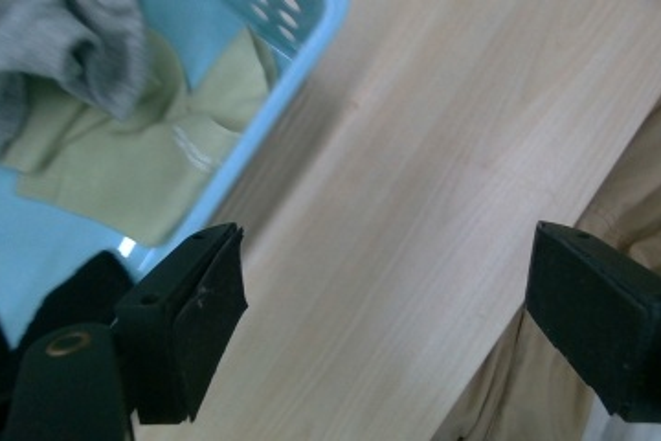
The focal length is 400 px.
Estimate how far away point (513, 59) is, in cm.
22.5
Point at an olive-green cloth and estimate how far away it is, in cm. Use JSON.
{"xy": [123, 171], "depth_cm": 18.7}
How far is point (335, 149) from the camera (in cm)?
21.2
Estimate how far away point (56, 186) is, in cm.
18.8
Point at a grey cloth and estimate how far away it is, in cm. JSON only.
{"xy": [65, 41], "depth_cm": 15.1}
